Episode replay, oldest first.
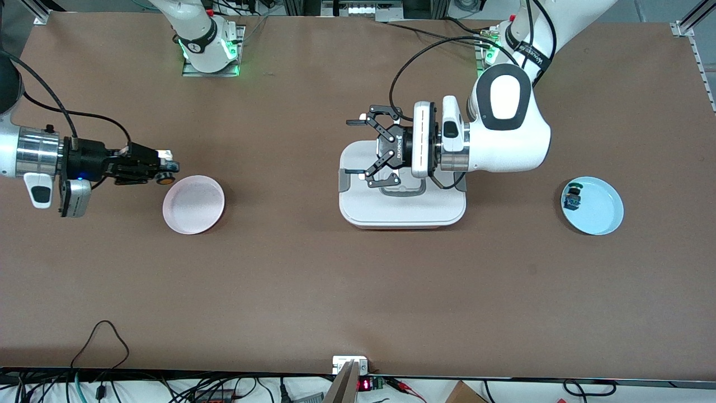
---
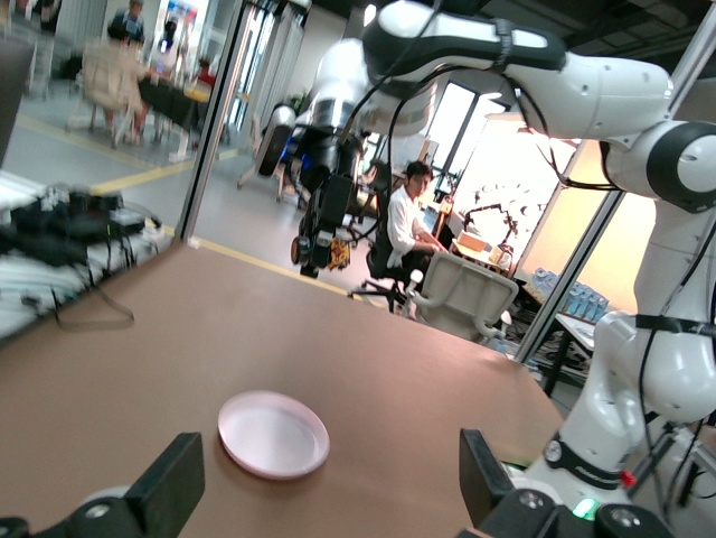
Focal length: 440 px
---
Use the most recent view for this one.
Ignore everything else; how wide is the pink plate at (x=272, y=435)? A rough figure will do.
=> 18 cm
